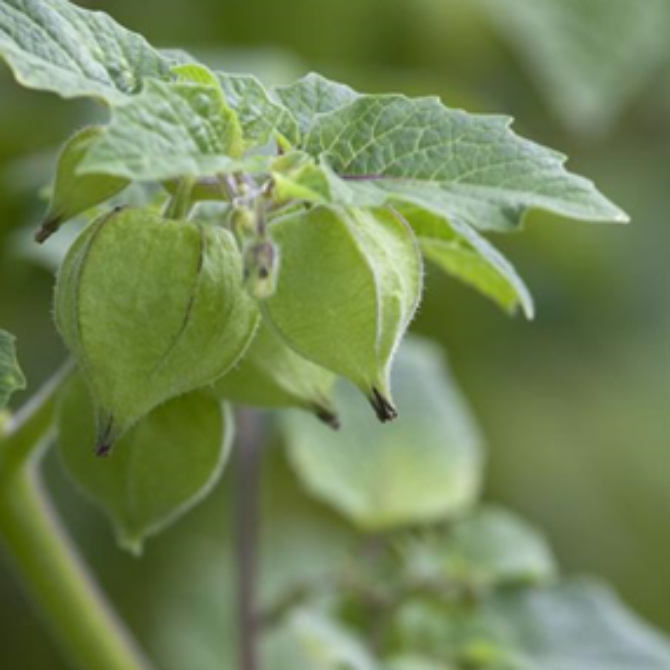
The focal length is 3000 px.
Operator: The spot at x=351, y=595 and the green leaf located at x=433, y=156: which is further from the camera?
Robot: spot at x=351, y=595
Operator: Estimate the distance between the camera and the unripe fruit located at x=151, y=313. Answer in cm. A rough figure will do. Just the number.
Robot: 40
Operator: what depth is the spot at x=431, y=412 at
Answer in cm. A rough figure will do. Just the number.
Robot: 59
